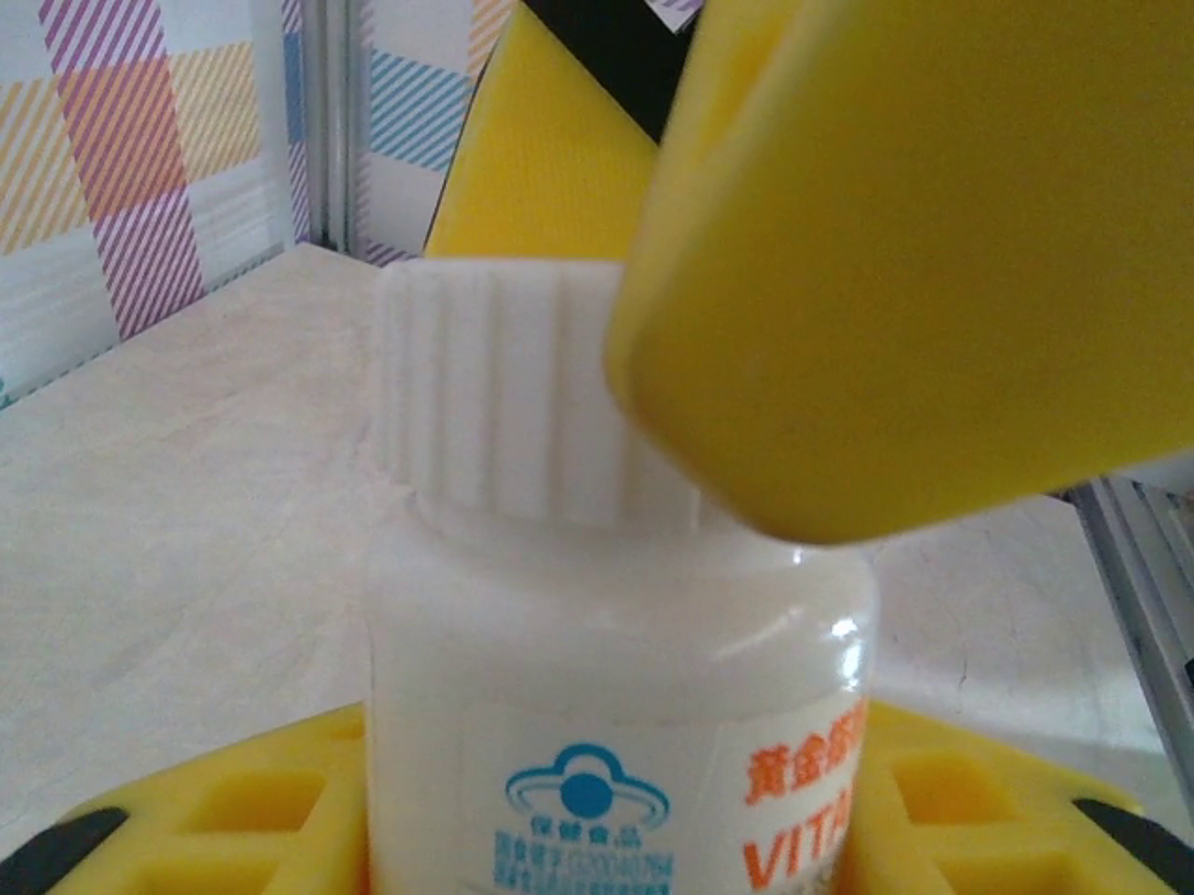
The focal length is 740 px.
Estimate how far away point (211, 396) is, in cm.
48.3
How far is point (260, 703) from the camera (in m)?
0.33
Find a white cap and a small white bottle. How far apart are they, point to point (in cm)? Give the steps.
White cap: at (499, 420), depth ≈ 4.8 cm
Small white bottle: at (620, 679), depth ≈ 4.8 cm
Gap across the image ≈ 1.9 cm
Depth gap = 4.8 − 4.8 = 0.0 cm
Straight-line distance = √(gap across the image² + depth gap²) = √(1.9² + 0.0²) = 1.9 cm
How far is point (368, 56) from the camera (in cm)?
63.2
